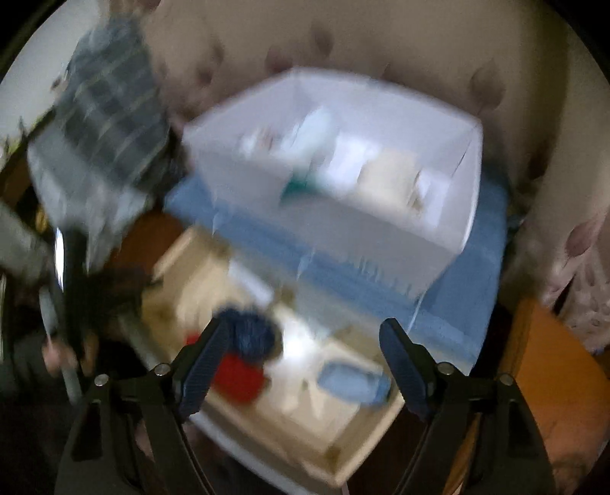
measured depth of point (291, 206) = 7.8 in.
depth reading for point (384, 254) = 7.1 in.
point (482, 221) distance from viewpoint = 10.3 in.
more remote of point (306, 199) and point (231, 104) = Point (231, 104).
